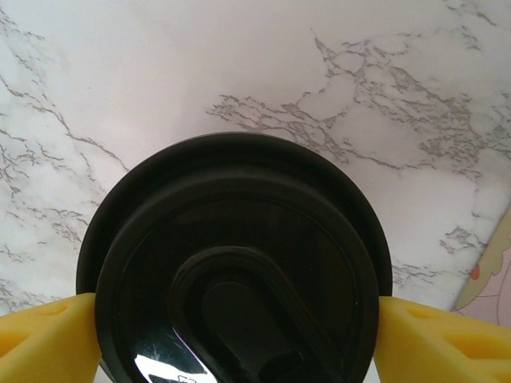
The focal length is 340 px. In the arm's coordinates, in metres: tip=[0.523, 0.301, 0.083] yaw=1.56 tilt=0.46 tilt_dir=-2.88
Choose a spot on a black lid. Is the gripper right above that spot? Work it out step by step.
Black lid: at (232, 255)
Spot straight below the gripper: (237, 311)
Offset right in the picture ~ 0.001 m
Offset up in the picture ~ 0.018 m
Picture right, in the arm's axes = (cos(yaw), sin(yaw)) = (cos(1.56), sin(1.56)) = (0.011, 1.000)
Picture up, in the arm's axes = (-sin(yaw), cos(yaw)) = (-1.000, 0.011)
Move = offset right * picture right + offset up * picture up = 0.001 * (0.011, 1.000) + 0.018 * (-1.000, 0.011) = (-0.018, 0.001) m
Goal = tip + move = (0.523, 0.301) + (-0.018, 0.001) = (0.505, 0.302) m
Length of the move = sqrt((-0.018)**2 + 0.001**2) = 0.018 m
Lined up (within 0.02 m)? 0.018 < 0.02, so yes
